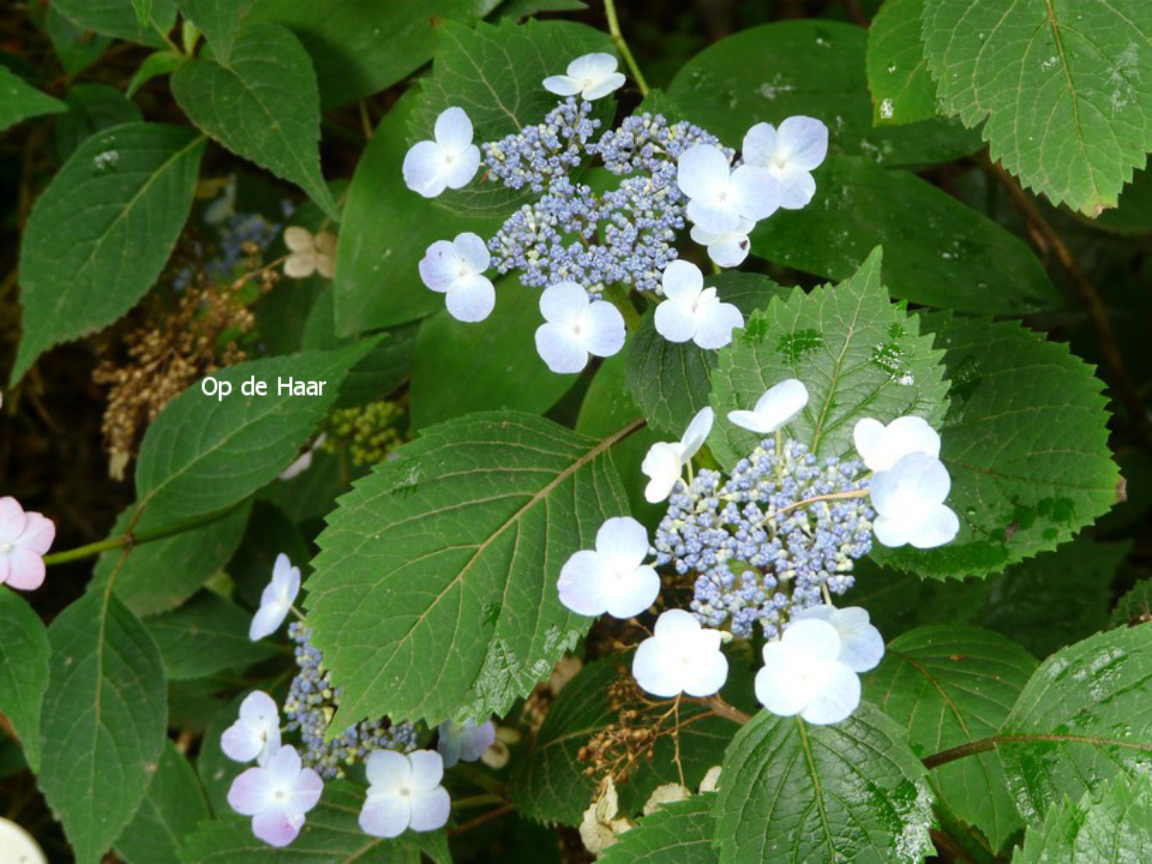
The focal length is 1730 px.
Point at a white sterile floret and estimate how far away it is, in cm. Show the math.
Pixel: (724, 189)
Endpoints: (676, 170), (774, 211)
Size in pixels = sqrt((774 - 676)**2 + (211 - 170)**2) = 106 px
Physical size ~ 2.5 cm
Distance = focal length * physical size / size in pixels = 1730 * 2.5 / 106 = 40.8 cm
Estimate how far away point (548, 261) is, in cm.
42.2
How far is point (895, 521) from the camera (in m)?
0.37
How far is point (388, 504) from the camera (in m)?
0.44
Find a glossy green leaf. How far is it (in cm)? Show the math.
Pixel: (459, 566)
Endpoints: (338, 724), (566, 431)
Size in pixels = sqrt((566 - 338)**2 + (724 - 431)**2) = 371 px
Physical size ~ 9.3 cm
Distance = focal length * physical size / size in pixels = 1730 * 9.3 / 371 = 43.4 cm
